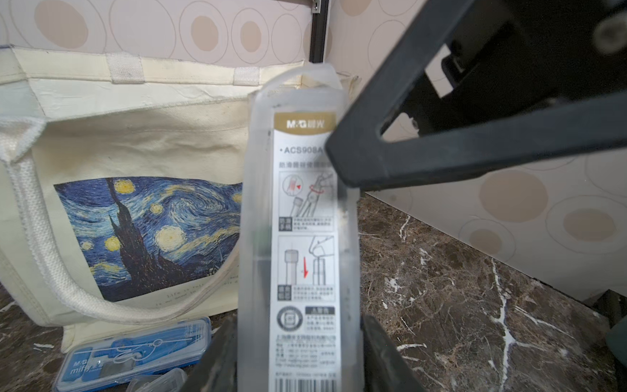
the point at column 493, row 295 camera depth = 0.422 meters
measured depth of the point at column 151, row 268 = 0.267 meters
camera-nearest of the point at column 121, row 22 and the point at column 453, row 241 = the point at column 121, row 22
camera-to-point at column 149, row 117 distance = 0.167 meters
